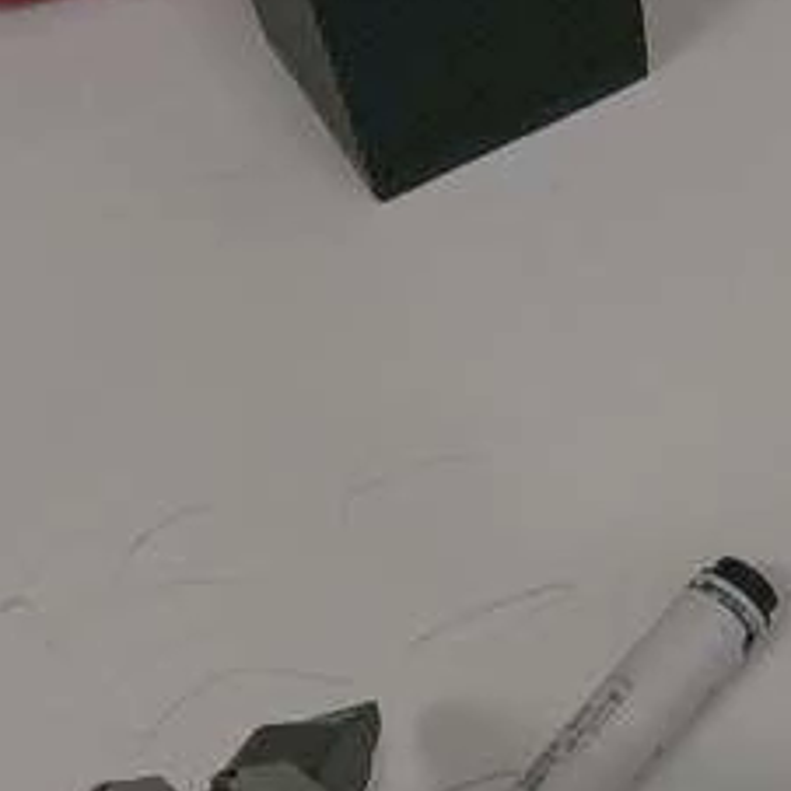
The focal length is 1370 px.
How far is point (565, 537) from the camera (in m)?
0.248
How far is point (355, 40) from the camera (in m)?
0.270
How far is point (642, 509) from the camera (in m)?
0.249
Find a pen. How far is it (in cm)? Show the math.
Position in the image: (624, 705)
Edge pixels: (592, 695), (664, 756)
Span in the image = sqrt((664 - 592)**2 + (756 - 695)**2) = 94 px
Real span ~ 1.5 cm
Depth = focal length * real span / span in the image = 1370 * 1.5 / 94 = 21.9 cm
